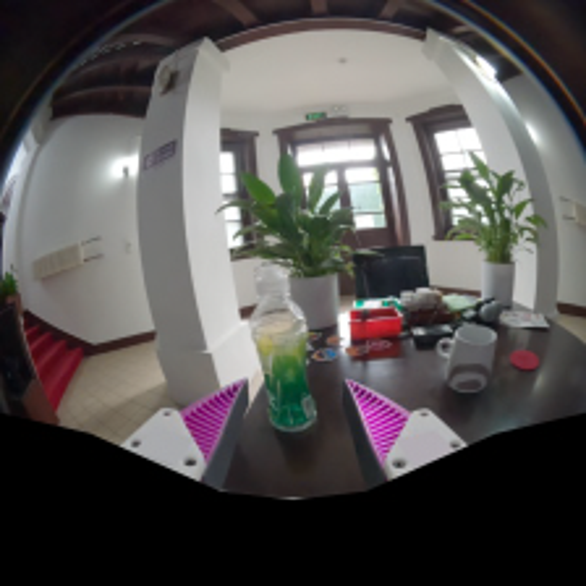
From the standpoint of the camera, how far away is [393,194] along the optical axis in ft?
12.051

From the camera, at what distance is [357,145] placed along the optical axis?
3747 millimetres

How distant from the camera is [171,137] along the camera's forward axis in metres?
1.078

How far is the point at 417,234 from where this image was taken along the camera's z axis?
3.627 metres

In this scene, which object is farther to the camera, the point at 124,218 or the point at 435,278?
the point at 435,278

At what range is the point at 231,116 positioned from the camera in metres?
3.654

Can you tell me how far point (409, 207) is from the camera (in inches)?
140.32

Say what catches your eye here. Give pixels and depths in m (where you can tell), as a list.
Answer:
- white pillar (184, 236): 1.224 m
- clear plastic bottle (283, 362)
- white cup (472, 359)
- dark table (446, 419)
- dark monitor (391, 270)
- potted plant (310, 236)

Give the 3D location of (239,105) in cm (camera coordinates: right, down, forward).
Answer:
(-108.8, -367.0, 326.0)

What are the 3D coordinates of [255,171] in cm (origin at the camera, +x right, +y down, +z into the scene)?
(-77.7, -237.4, 402.4)

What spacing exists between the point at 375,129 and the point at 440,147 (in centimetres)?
135.1

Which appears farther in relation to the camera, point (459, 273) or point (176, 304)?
point (459, 273)

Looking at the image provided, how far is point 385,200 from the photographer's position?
12.457ft

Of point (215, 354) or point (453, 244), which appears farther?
point (453, 244)

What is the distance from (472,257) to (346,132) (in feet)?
10.997

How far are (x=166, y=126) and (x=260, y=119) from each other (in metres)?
3.764

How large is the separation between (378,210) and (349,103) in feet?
7.796

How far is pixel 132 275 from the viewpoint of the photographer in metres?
2.781
